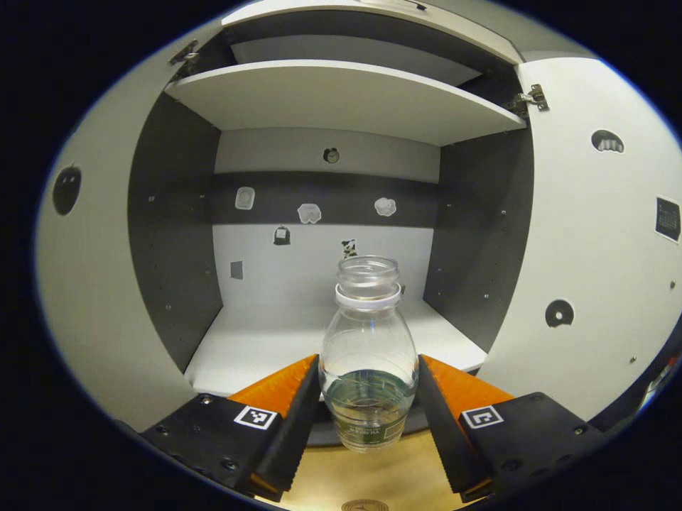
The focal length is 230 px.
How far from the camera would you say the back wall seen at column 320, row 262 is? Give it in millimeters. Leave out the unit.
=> 467
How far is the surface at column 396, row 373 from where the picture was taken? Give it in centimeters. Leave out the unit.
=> 10.5
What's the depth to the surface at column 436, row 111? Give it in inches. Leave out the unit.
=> 9.8
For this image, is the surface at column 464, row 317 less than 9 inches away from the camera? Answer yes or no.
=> No.
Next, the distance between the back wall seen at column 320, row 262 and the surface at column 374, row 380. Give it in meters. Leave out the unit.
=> 0.373
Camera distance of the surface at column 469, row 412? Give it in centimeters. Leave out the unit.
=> 5.7
